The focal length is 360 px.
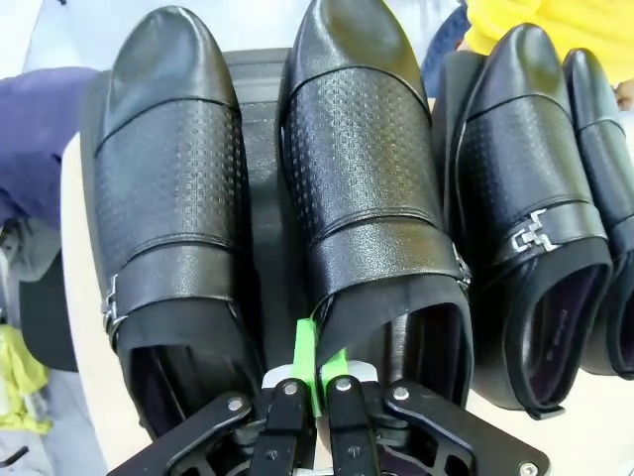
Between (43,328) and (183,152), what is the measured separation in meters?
0.888

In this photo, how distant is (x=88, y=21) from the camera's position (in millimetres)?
1130

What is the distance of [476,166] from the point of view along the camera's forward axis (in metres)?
0.207

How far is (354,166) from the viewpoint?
13.4 centimetres

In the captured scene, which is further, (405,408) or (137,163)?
(137,163)

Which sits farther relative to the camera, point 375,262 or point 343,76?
point 343,76

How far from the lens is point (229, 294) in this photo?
5.54 inches

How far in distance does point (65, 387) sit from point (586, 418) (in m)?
1.577

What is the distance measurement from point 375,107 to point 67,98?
0.538 m

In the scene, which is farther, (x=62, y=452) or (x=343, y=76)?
(x=62, y=452)

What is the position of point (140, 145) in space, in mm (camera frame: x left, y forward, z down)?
(88, 155, -48)

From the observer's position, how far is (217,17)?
112.9cm

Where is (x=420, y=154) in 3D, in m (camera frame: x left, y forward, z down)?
(-0.041, 0.144, -0.037)

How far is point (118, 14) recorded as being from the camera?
1145 mm

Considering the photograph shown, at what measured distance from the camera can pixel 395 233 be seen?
12.4 cm

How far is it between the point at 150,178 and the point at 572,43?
0.528m

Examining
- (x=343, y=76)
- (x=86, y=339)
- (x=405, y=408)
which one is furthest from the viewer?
(x=86, y=339)

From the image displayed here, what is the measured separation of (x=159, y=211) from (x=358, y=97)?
9.7 cm

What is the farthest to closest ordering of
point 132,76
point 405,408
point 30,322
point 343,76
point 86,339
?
1. point 30,322
2. point 86,339
3. point 132,76
4. point 343,76
5. point 405,408

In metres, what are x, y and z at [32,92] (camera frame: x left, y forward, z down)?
(0.482, 0.419, -0.251)

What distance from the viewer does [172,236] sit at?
13.9cm

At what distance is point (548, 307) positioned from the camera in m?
0.205

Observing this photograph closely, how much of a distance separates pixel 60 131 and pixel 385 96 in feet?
1.852
